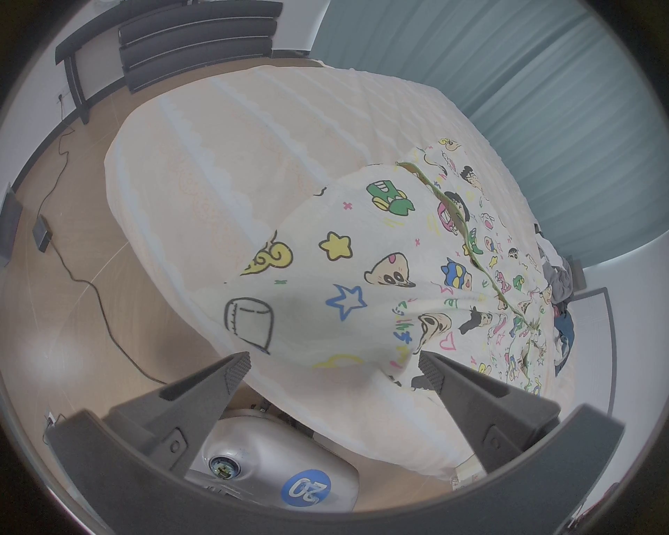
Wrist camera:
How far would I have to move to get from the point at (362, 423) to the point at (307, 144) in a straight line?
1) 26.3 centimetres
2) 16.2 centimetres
1)
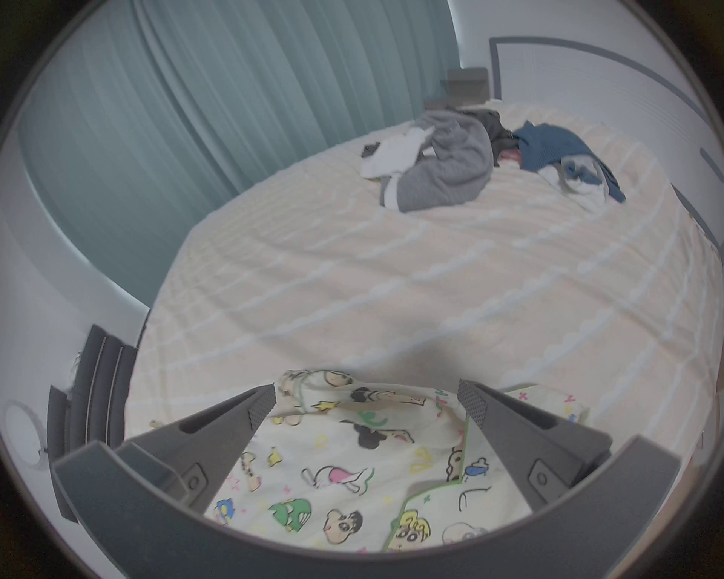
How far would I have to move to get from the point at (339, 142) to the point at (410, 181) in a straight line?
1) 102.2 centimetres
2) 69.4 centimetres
1)
